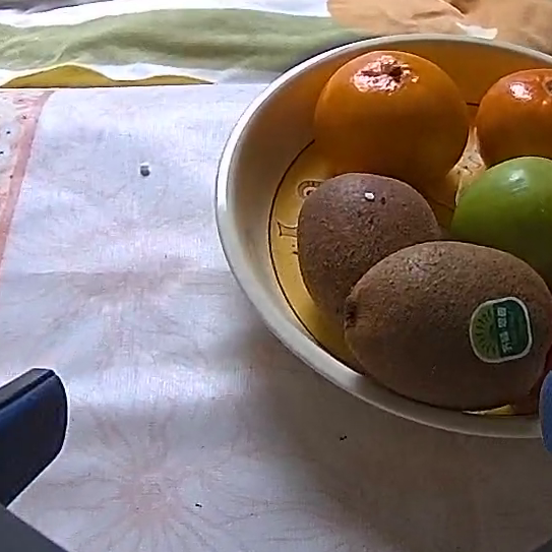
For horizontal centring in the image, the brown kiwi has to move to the left.
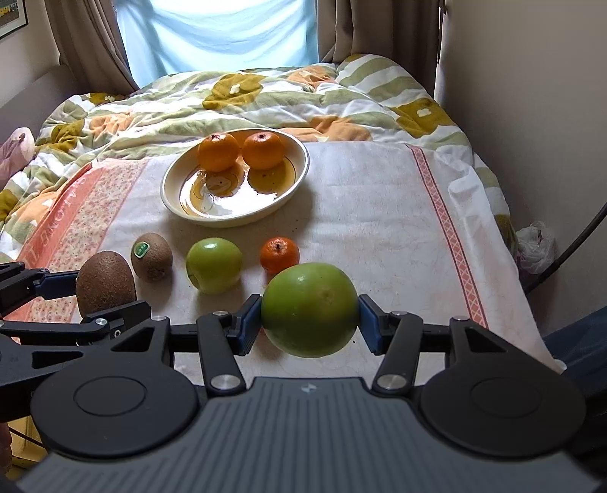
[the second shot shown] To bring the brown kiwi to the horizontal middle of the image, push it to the right.
